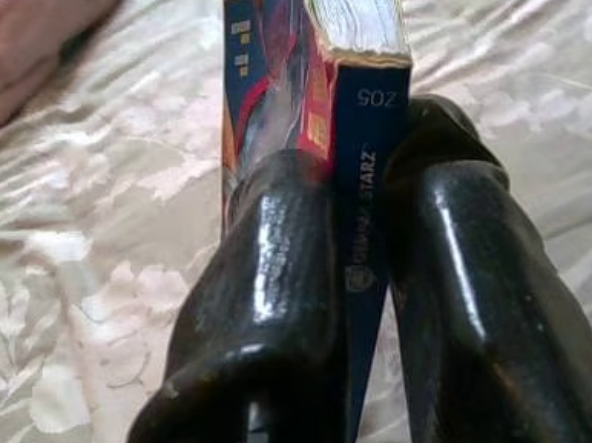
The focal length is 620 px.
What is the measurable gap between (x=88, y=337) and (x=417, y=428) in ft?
1.011

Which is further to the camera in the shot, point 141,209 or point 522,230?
point 141,209

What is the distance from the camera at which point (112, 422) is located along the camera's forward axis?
309 millimetres

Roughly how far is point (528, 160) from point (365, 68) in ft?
0.810

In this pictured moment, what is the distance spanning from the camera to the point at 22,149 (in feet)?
1.704

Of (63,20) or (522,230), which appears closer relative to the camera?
(522,230)

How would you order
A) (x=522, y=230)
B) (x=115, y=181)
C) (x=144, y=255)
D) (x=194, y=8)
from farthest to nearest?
(x=194, y=8) > (x=115, y=181) > (x=144, y=255) > (x=522, y=230)

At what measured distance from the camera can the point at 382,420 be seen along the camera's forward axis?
0.824 feet

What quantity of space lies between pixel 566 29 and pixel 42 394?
35.9 centimetres

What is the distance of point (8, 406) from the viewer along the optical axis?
34.5 cm

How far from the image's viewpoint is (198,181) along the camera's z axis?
1.327ft

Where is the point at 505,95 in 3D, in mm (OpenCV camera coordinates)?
(116, -70, 334)

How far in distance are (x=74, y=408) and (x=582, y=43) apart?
1.113 ft

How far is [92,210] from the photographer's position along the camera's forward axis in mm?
432

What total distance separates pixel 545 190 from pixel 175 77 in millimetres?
315

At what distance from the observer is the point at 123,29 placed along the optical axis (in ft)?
1.900

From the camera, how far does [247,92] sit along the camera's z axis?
204 millimetres

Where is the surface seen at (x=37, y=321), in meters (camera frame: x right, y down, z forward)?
(-0.157, 0.061, 0.382)

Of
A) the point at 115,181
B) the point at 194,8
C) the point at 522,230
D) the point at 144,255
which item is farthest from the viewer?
the point at 194,8

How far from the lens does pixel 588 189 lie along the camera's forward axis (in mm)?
276

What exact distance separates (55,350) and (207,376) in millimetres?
322

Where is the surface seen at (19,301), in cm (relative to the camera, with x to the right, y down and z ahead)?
(-17.6, 5.2, 40.2)

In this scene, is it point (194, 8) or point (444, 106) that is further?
point (194, 8)
